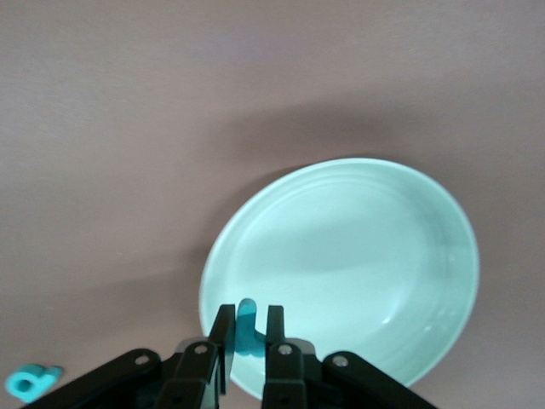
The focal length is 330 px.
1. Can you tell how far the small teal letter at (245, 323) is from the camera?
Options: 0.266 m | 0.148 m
0.148 m
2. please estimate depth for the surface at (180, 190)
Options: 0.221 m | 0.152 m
0.221 m
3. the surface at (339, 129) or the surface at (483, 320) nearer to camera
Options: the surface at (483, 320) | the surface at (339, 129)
the surface at (339, 129)
